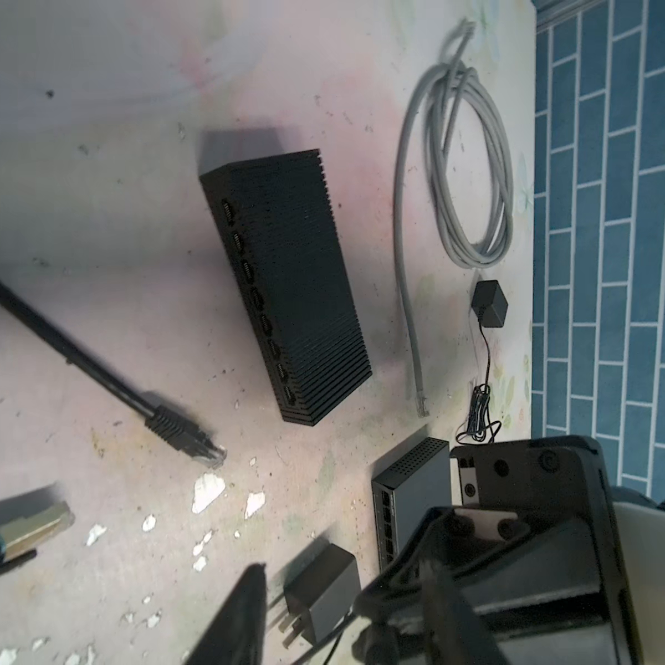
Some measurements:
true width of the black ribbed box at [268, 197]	6.8 centimetres
